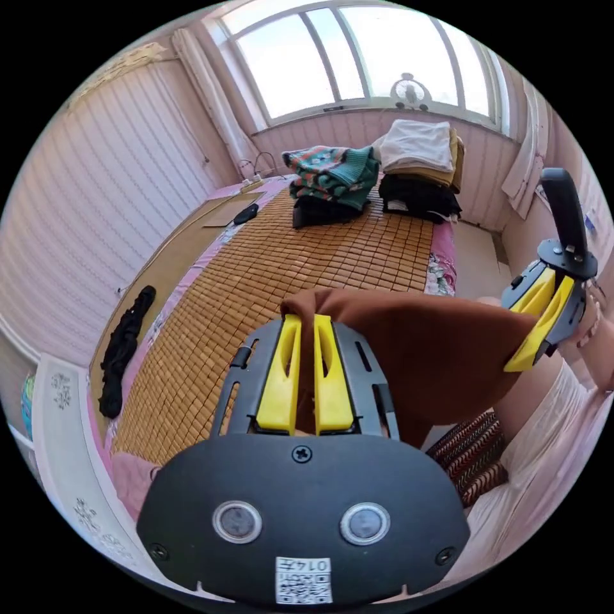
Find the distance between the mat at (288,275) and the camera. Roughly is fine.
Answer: 55 cm.
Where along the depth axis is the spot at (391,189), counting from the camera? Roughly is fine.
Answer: 49 cm.
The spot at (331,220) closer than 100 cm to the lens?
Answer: Yes.
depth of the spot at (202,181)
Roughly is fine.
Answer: 126 cm.
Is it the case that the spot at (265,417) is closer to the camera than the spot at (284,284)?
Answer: Yes.
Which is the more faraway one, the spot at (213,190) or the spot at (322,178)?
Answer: The spot at (213,190).
